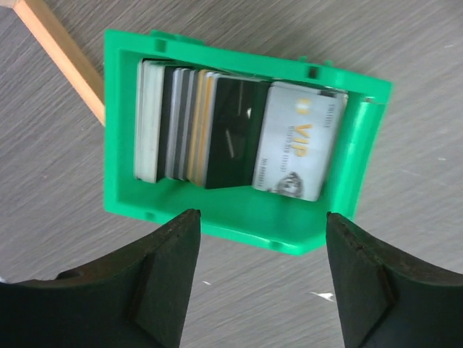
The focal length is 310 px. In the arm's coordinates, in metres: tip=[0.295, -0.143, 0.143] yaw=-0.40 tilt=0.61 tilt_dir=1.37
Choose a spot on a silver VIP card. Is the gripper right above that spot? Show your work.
Silver VIP card: at (302, 109)
Going straight down, the gripper lands at: (282, 161)
Gap right in the image: about 0.015 m
Gap up in the image: about 0.042 m
Image right, in the arm's axes = (cos(yaw), sin(yaw)) = (cos(-0.40), sin(-0.40)) = (0.921, -0.389)
Image up, in the arm's axes = (-sin(yaw), cos(yaw)) = (0.389, 0.921)
Move = gap right * image right + gap up * image up = 0.015 * (0.921, -0.389) + 0.042 * (0.389, 0.921) = (0.030, 0.033) m
Goal = tip + move = (0.295, -0.143) + (0.030, 0.033) = (0.325, -0.110) m
Length of the move = sqrt(0.030^2 + 0.033^2) = 0.045 m
Lined up (within 0.02 m)? 0.045 >= 0.02, so no
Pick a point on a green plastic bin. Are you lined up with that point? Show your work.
Green plastic bin: at (251, 217)
Going straight down, the gripper lands at: (282, 161)
Gap right in the image: about -0.019 m
Gap up in the image: about -0.034 m
Image right, in the arm's axes = (cos(yaw), sin(yaw)) = (cos(-0.40), sin(-0.40)) = (0.921, -0.389)
Image up, in the arm's axes = (-sin(yaw), cos(yaw)) = (0.389, 0.921)
Move = gap right * image right + gap up * image up = -0.019 * (0.921, -0.389) + (-0.034) * (0.389, 0.921) = (-0.031, -0.024) m
Goal = tip + move = (0.295, -0.143) + (-0.031, -0.024) = (0.264, -0.167) m
Length of the move = sqrt((-0.031)^2 + (-0.024)^2) = 0.039 m
Lined up (within 0.02 m)? 0.039 >= 0.02, so no
